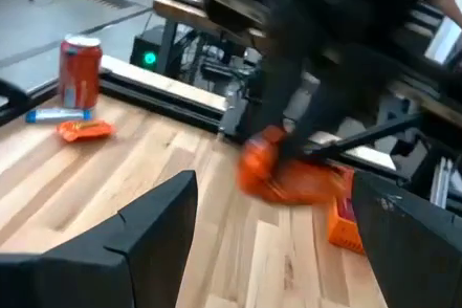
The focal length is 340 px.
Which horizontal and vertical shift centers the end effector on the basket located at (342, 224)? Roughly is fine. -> Roughly 13 centimetres to the right and 24 centimetres down.
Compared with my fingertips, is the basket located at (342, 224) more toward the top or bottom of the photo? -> The basket located at (342, 224) is closer to the bottom edge than the fingertips.
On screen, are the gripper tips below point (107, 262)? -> No.
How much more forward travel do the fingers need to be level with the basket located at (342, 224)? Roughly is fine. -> About 32 centimetres, forward only.
